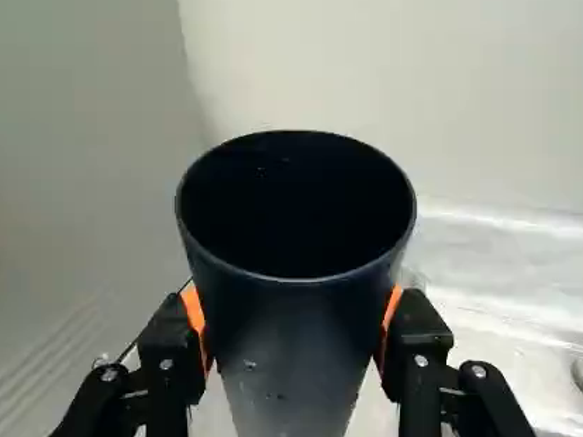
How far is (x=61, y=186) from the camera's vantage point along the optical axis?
205 mm

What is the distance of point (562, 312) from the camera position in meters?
0.33

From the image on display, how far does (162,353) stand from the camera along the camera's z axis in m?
0.12

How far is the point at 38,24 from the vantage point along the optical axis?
0.18 metres

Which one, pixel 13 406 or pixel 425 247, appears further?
pixel 425 247

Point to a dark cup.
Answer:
(285, 350)

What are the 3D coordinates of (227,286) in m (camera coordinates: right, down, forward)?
(-0.016, 0.017, 0.084)

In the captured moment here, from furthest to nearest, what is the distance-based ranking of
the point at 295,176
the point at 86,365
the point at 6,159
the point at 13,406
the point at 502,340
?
the point at 502,340 → the point at 86,365 → the point at 13,406 → the point at 6,159 → the point at 295,176

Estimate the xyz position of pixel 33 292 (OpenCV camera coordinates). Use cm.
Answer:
(-15.3, 4.4, 19.8)

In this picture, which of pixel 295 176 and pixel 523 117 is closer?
pixel 295 176

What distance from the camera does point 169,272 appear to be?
0.32 meters

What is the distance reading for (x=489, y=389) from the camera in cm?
11.2

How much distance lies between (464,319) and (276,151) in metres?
0.30

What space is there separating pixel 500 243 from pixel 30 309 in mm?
378

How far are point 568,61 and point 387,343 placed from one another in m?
0.28

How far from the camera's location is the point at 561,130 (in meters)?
0.29

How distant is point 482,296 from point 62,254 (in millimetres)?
373

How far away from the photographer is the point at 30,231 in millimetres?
191
